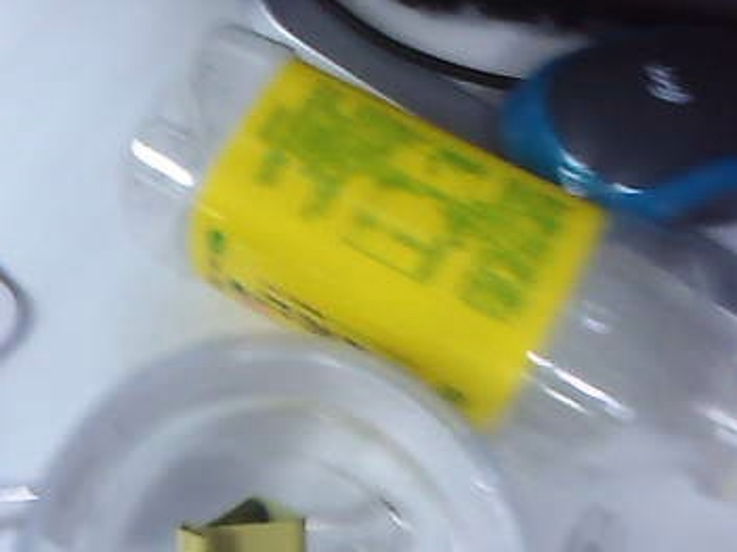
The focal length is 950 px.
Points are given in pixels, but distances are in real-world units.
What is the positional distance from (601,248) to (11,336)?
0.154 metres

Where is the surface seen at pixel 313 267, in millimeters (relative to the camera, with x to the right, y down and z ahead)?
(-12, -2, 214)

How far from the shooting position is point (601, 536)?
9.86 inches

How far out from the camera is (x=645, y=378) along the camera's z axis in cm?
21.9

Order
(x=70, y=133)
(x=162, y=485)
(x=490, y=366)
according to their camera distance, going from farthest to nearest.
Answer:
(x=70, y=133), (x=162, y=485), (x=490, y=366)

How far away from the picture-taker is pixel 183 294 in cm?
26.3

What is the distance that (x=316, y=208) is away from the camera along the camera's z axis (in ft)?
0.702

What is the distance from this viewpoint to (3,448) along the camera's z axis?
0.241m

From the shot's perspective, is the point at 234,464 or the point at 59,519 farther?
the point at 234,464

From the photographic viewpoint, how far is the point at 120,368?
25.3cm

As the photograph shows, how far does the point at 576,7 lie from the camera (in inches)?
11.10

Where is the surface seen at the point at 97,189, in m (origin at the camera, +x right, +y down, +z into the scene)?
(-0.079, -0.025, 0.271)

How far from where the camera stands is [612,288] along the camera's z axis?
0.731ft

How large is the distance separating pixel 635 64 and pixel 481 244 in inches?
3.06

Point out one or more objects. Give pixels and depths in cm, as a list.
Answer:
- blue-and-black computer mouse (672, 120): 25.0 cm
- yellow label (399, 236): 21.3 cm

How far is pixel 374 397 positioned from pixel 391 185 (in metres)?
0.048

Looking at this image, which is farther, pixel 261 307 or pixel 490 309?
pixel 261 307

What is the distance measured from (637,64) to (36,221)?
0.169 m
